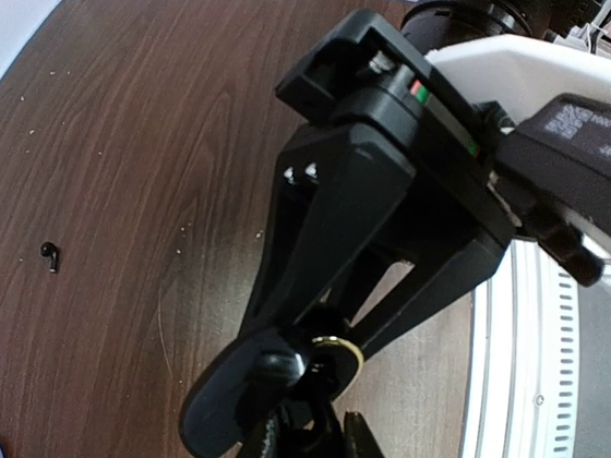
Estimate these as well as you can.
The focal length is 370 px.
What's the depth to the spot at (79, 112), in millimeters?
391
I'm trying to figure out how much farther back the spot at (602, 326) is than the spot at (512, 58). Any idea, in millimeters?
228
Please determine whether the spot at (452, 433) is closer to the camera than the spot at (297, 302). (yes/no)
no
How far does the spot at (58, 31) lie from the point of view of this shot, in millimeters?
468
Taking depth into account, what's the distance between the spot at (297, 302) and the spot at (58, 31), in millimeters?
664
